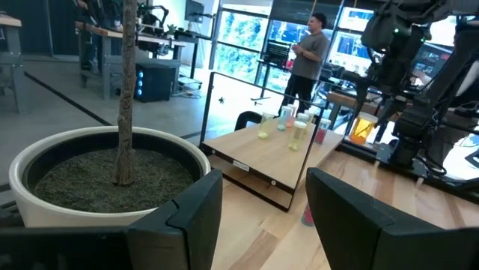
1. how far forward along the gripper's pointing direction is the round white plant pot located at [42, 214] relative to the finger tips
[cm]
Approx. 1.1 centimeters.
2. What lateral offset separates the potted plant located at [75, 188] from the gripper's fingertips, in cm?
Approximately 12.7 centimeters left.
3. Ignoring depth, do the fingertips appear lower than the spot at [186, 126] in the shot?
Yes.
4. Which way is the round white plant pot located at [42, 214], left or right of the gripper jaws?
I'm going with left.
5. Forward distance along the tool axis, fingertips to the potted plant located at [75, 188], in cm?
4.9 centimeters more.
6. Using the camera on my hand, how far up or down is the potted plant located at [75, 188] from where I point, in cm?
Looks like 3.6 centimeters down.
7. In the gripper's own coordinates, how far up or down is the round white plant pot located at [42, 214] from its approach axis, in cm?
Moving 2.8 centimeters down aligns it.
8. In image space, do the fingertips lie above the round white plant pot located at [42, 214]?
Yes.
